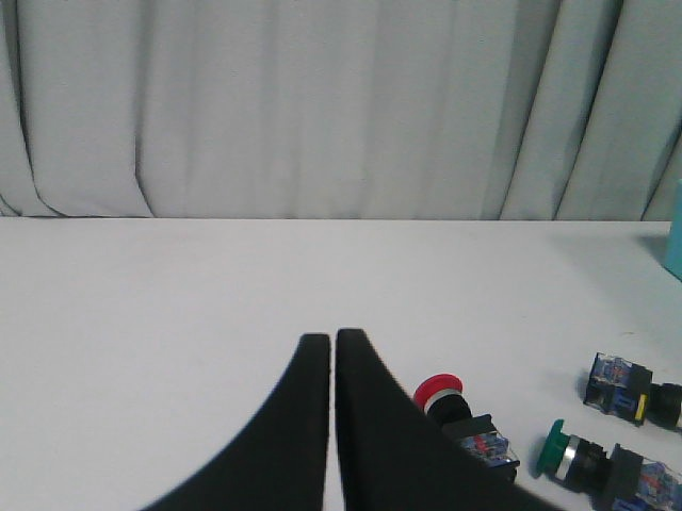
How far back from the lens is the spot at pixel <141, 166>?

633 mm

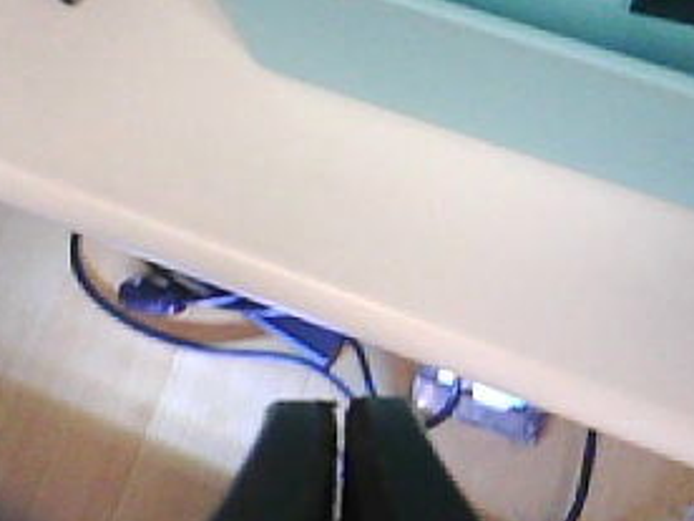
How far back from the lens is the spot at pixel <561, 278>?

360 mm

